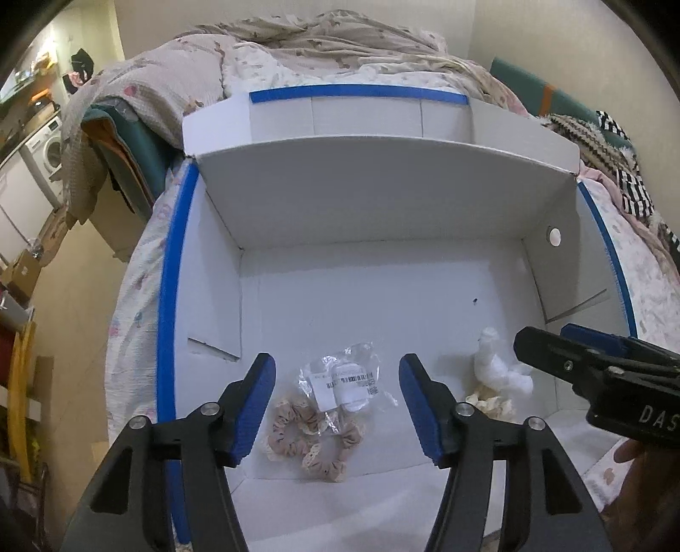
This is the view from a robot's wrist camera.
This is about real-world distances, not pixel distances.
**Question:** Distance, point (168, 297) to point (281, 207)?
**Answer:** 4.5 inches

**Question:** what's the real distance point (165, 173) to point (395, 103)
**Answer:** 16.8 inches

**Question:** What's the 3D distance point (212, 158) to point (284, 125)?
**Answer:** 8.9 inches

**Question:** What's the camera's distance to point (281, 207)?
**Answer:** 7.6 inches

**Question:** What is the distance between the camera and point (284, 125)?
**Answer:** 12.2 inches

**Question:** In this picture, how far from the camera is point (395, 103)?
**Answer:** 12.1 inches

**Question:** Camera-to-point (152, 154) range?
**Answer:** 13.0 inches

